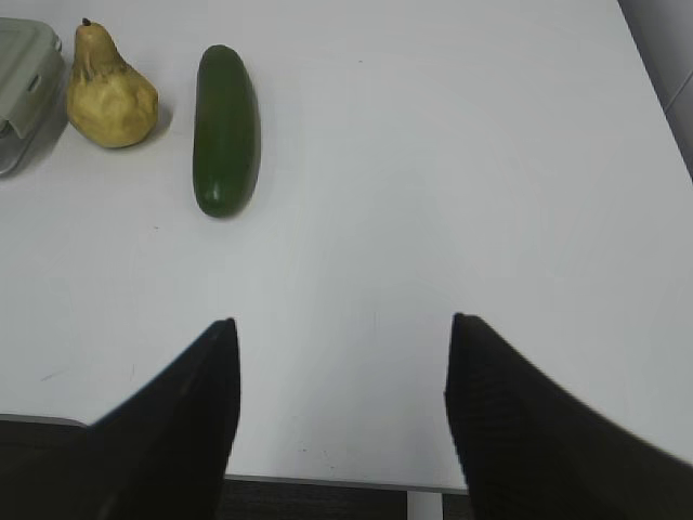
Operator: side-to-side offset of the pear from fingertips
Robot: left 0.166 meters
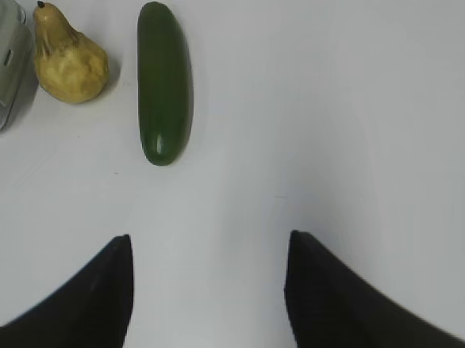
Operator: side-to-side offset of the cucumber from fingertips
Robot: left 0.035 meters
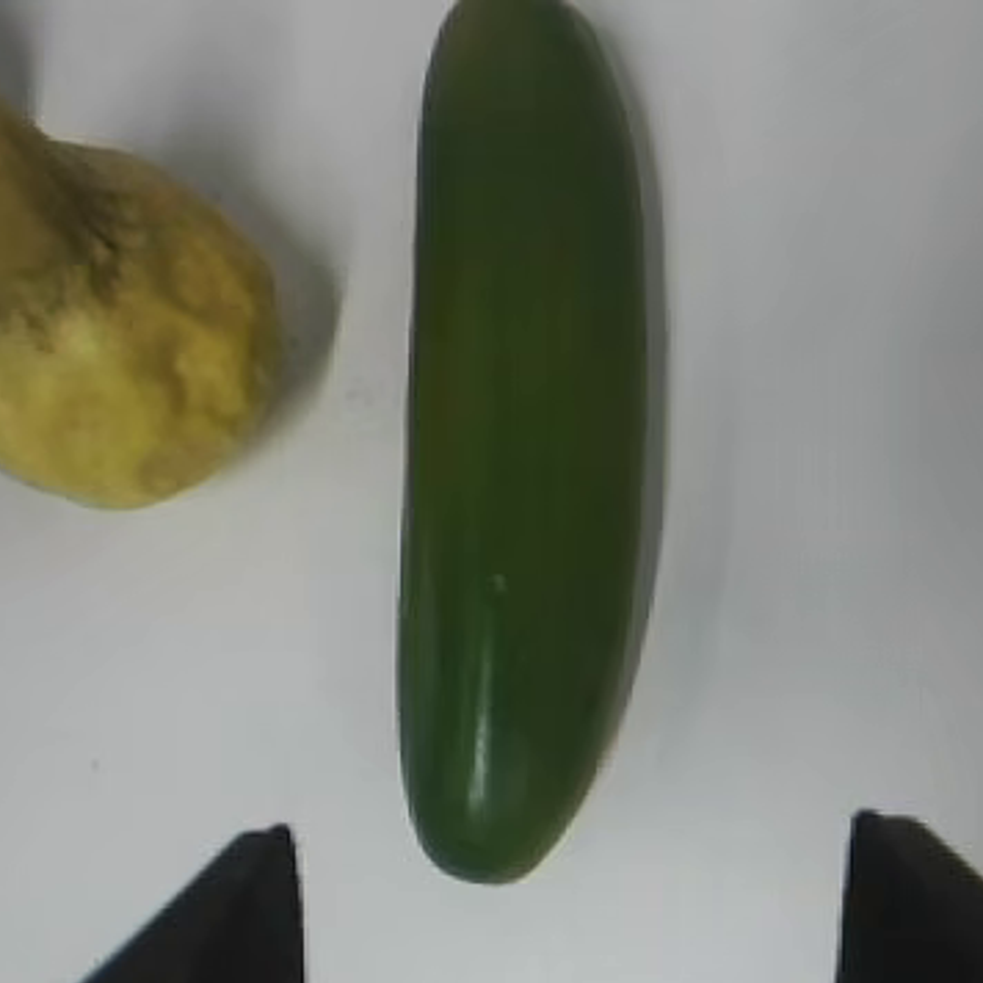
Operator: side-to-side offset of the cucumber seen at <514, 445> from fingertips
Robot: left 0.007 meters
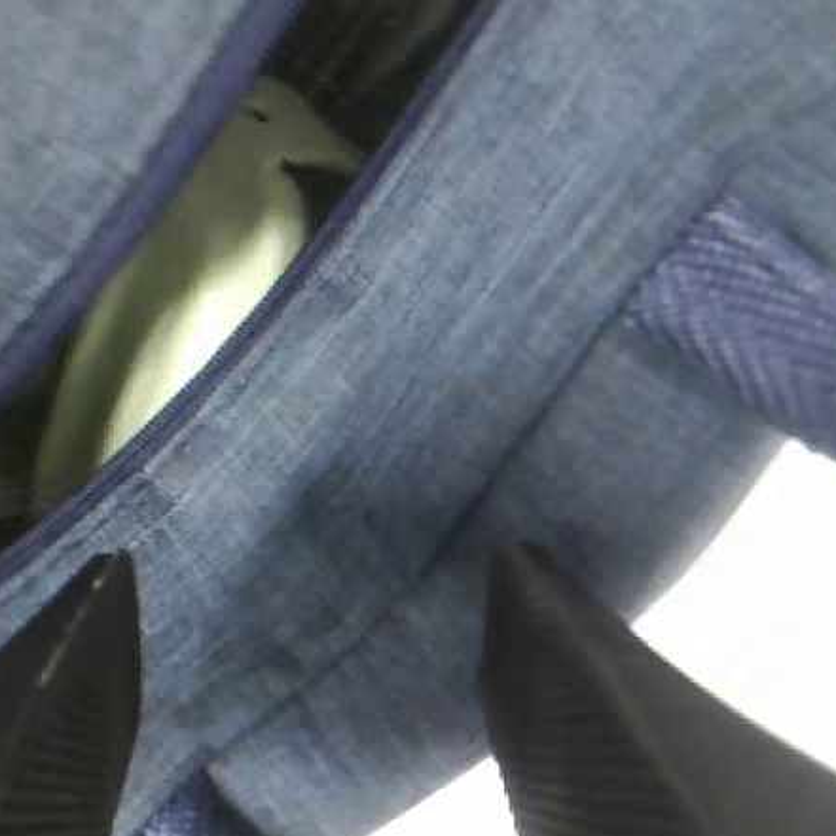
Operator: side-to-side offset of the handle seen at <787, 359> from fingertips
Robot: right 0.058 meters
